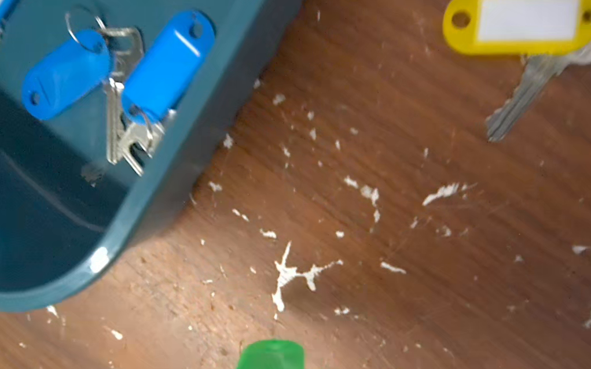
pixel [347, 59] further than 5 inches from cam
Yep
What depth does the camera see pixel [374, 224] at?
6.3 inches
What depth does the camera see pixel [559, 63] at?
6.2 inches
I'd like the distance from the camera to pixel [529, 364].
6.1 inches
Tell me the distance from the camera to pixel [248, 243].
6.5 inches
Let me know whether pixel [71, 148] is farther from the camera than 16 inches.
Nope
